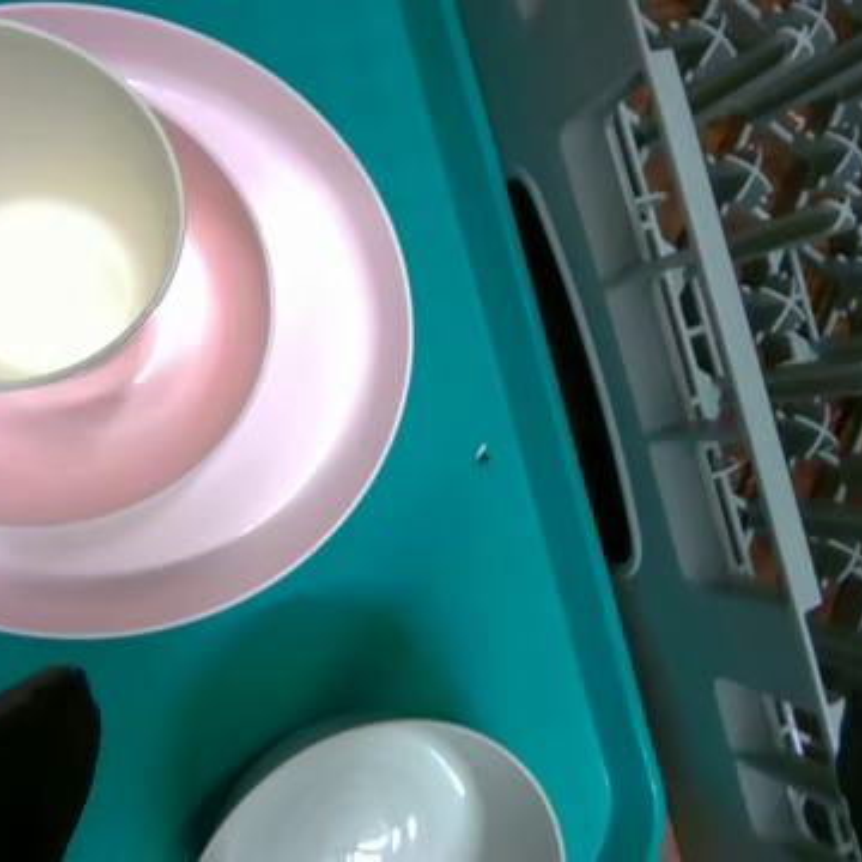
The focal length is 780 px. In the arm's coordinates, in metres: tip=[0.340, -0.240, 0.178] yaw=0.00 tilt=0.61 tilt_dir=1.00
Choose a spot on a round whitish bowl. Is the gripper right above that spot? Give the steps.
Round whitish bowl: pixel (403, 791)
Spot straight below the gripper: (285, 557)
Offset right in the picture ≈ 0.045 m
Offset up in the picture ≈ -0.087 m
Picture right, in the arm's axes = (cos(yaw), sin(yaw)) = (cos(0.00), sin(0.00)) = (1.000, 0.000)
Picture up, in the arm's axes = (-sin(yaw), cos(yaw)) = (0.000, 1.000)
Move = offset right · picture right + offset up · picture up = 0.045 · (1.000, 0.000) + (-0.087) · (0.000, 1.000) = (0.045, -0.087) m
Target = tip + move = (0.340, -0.240) + (0.045, -0.087) = (0.385, -0.327) m
Distance to move = √(0.045² + (-0.087)²) = 0.098 m
Lined up (within 0.02 m)? 0.098 ≥ 0.02, so no
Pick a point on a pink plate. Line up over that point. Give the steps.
Pink plate: pixel (125, 573)
Spot straight below the gripper: (285, 557)
Offset right in the picture ≈ -0.048 m
Offset up in the picture ≈ -0.005 m
Picture right, in the arm's axes = (cos(yaw), sin(yaw)) = (cos(0.00), sin(0.00)) = (1.000, 0.000)
Picture up, in the arm's axes = (-sin(yaw), cos(yaw)) = (0.000, 1.000)
Move = offset right · picture right + offset up · picture up = -0.048 · (1.000, 0.000) + (-0.005) · (0.000, 1.000) = (-0.048, -0.005) m
Target = tip + move = (0.340, -0.240) + (-0.048, -0.005) = (0.292, -0.245) m
Distance to move = √((-0.048)² + (-0.005)²) = 0.048 m
Lined up already (within 0.02 m)? 0.048 ≥ 0.02, so no
